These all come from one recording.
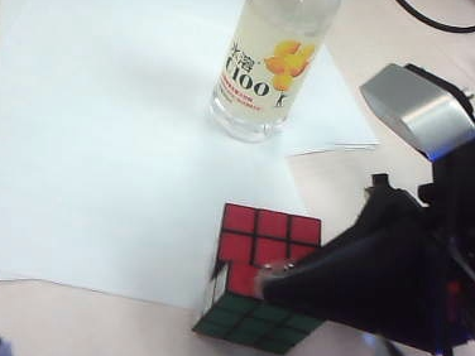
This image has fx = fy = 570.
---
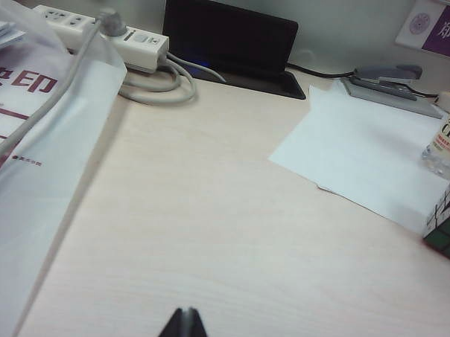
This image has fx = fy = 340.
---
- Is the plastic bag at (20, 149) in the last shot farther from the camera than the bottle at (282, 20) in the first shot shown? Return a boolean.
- False
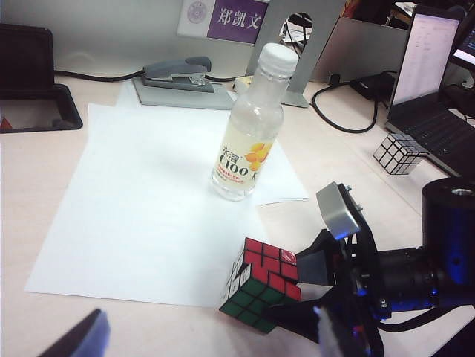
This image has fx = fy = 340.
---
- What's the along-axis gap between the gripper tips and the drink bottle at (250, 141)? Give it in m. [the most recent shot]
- 0.306 m.
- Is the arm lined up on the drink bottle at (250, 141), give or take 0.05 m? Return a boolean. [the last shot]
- False
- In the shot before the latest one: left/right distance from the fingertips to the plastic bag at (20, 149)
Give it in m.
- 0.151 m left.
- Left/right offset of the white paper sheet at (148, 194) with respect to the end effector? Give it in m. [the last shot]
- 0.113 m left.
